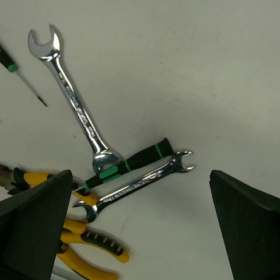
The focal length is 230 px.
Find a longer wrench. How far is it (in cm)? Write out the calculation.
Pixel: (73, 100)
Opposite edges: (45, 43), (105, 165)
Size in the image = √((105 − 45)² + (165 − 43)²) = 136 px
Physical size ≈ 13.4 cm
Depth = focal length × physical size ÷ size in the image = 230 × 13.4 ÷ 136 = 22.7 cm
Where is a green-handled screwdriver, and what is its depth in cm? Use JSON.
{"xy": [128, 163], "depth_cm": 22.5}
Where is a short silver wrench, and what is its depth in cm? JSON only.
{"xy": [135, 183], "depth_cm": 24.0}
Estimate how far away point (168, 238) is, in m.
0.254
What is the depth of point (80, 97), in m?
0.231
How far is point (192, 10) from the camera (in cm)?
21.2
